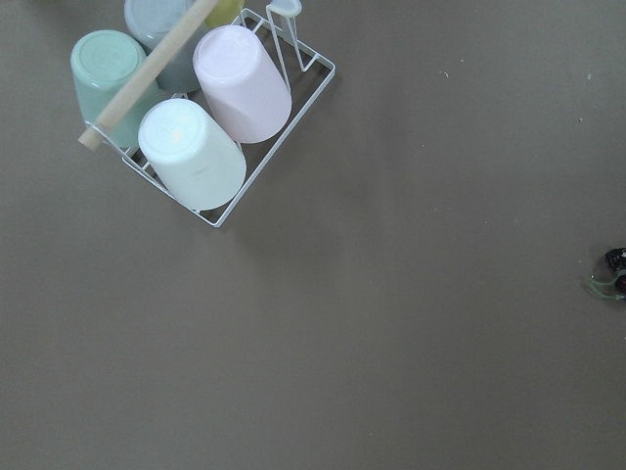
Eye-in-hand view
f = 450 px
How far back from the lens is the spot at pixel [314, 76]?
About 523 millimeters.
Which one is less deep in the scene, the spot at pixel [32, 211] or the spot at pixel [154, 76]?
The spot at pixel [154, 76].
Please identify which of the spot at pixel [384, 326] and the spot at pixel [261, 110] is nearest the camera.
The spot at pixel [261, 110].
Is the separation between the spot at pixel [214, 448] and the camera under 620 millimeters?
Yes.
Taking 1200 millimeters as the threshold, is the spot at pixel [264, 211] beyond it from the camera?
No.
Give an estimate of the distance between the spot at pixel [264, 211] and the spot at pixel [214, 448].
About 249 millimeters.
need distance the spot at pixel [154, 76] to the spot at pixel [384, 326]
About 319 millimeters.
